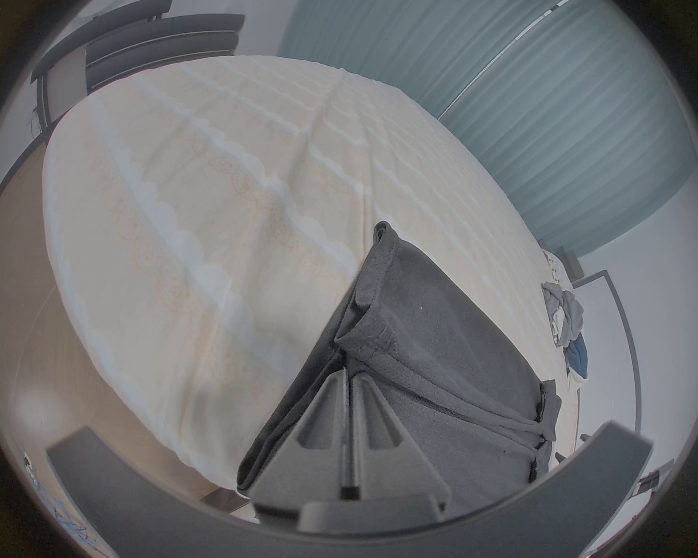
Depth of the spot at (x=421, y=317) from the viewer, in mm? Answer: approx. 134 mm
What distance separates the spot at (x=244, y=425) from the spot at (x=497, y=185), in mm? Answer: approx. 1380 mm
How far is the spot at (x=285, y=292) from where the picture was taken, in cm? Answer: approx. 10.1 cm
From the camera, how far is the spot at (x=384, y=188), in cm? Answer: approx. 19.3 cm
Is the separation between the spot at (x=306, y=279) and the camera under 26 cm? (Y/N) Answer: Y
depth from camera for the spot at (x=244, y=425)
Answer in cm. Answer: approx. 6.7 cm
